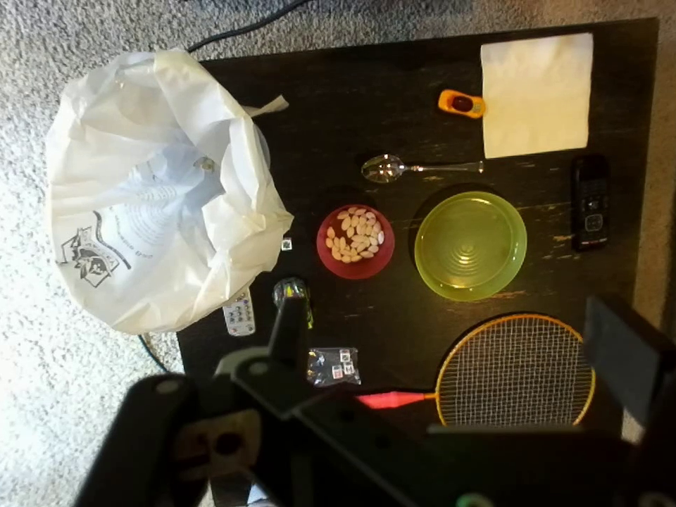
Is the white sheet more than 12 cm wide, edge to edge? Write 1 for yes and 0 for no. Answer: 1
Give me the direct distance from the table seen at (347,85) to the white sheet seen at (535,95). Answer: approximately 28.5 cm
